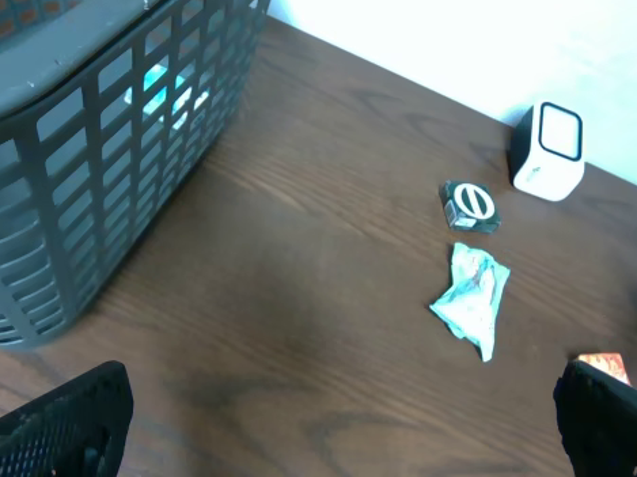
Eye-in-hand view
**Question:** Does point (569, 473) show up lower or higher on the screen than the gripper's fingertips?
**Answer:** In the image, point (569, 473) appears lower than the gripper's fingertips.

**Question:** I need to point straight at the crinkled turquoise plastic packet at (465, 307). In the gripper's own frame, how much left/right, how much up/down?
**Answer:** Move the gripper 12.5 cm right and 19.0 cm down.

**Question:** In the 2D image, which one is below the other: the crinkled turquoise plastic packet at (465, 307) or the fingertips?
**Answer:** The fingertips appear below the crinkled turquoise plastic packet at (465, 307) in the 2D image.

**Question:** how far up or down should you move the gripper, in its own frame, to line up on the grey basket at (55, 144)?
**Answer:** The TCP, moving up or down in the gripper's frame to center on the grey basket at (55, 144), needs to go 2.6 cm up.

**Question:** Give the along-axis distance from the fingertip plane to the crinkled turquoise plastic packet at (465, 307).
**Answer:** Close to 29.5 cm.

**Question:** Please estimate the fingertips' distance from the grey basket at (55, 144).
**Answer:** Close to 15.9 cm.

